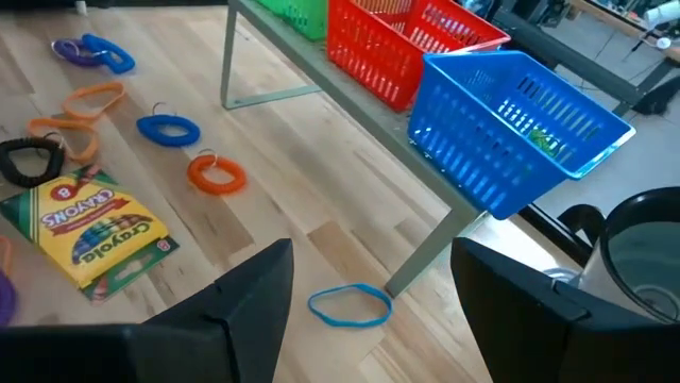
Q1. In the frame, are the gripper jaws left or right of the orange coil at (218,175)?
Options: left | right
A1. right

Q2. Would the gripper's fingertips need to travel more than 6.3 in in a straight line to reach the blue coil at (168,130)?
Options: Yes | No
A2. Yes

